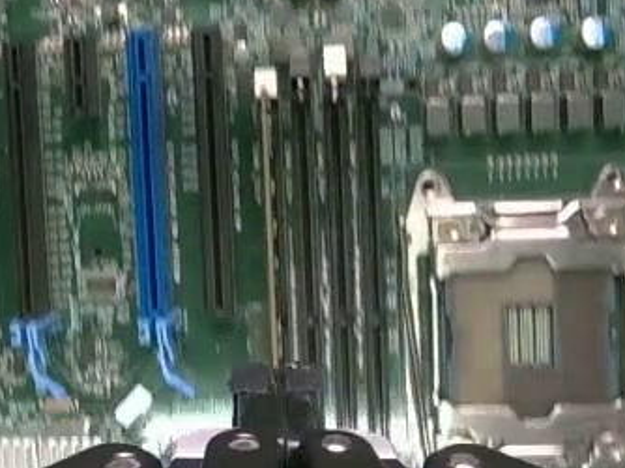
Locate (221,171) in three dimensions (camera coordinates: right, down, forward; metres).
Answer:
(-0.029, -0.020, 0.232)

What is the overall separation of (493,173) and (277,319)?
0.268 feet

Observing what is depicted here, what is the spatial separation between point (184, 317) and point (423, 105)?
102 mm

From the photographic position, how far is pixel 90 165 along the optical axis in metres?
0.234

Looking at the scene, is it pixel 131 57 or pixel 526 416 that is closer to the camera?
pixel 131 57

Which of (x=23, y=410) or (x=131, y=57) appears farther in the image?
(x=23, y=410)

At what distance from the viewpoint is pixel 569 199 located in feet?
0.778

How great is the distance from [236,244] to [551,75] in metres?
0.111

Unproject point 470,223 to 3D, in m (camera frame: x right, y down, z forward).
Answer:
(0.049, -0.004, 0.237)

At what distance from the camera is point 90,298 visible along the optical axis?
0.785ft

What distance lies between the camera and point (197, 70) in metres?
0.222

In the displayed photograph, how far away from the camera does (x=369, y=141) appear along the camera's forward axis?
0.764ft

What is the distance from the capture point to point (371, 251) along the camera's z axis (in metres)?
0.238

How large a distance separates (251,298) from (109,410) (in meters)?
0.061

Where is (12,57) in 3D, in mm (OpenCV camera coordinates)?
(-95, -56, 221)

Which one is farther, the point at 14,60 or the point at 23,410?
the point at 23,410

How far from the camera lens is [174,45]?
230mm

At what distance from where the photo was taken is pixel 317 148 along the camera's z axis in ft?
0.769

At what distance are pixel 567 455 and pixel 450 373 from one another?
0.144ft

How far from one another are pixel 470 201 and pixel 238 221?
7.3 centimetres

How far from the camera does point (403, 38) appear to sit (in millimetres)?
231
